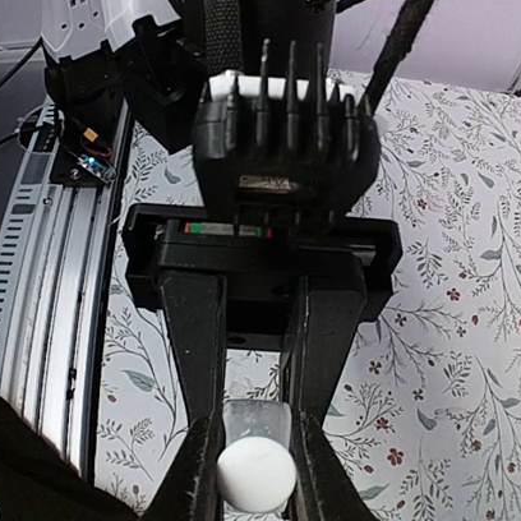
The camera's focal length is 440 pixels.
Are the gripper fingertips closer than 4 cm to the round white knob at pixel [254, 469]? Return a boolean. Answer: True
